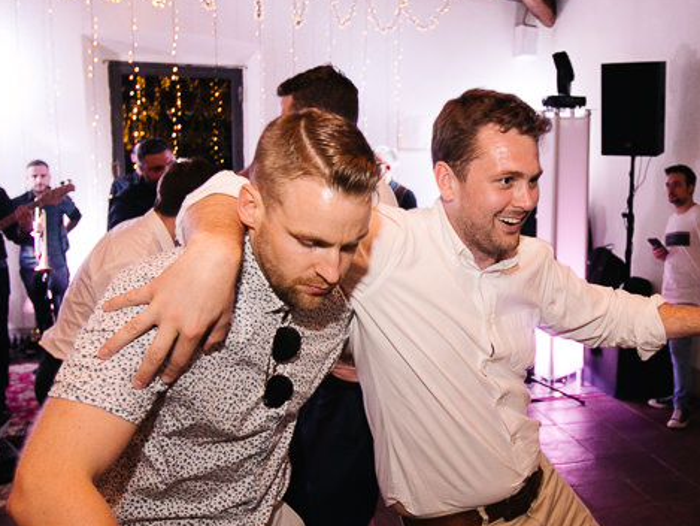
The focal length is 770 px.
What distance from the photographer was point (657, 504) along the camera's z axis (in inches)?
151

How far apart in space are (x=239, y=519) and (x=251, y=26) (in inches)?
310

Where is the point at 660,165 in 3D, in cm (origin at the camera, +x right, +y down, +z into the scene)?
(279, -89, 665)

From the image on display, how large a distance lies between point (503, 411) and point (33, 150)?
7.70m

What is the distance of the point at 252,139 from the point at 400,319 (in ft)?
24.5

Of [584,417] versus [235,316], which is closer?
[235,316]

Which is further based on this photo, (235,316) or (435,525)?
(435,525)

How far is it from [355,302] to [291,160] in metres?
0.47

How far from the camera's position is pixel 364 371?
6.00ft

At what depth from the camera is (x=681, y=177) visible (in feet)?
17.3

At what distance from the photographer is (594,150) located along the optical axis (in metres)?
7.96

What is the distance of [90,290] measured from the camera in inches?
115

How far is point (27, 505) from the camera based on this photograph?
106 centimetres

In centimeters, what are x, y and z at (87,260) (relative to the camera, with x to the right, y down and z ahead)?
(-96, 0, 303)

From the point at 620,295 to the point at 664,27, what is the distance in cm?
536

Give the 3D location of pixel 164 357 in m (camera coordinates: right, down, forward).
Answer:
(-0.28, 0.15, 1.21)

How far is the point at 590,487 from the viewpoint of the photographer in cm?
412

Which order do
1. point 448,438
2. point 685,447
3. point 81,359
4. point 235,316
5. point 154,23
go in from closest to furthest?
point 81,359 < point 235,316 < point 448,438 < point 685,447 < point 154,23

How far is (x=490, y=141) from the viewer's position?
1784 millimetres

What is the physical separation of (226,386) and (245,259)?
24cm

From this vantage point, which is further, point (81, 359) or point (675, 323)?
point (675, 323)

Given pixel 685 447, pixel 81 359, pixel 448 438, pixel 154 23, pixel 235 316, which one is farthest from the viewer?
pixel 154 23

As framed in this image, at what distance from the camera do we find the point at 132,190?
5.26 m
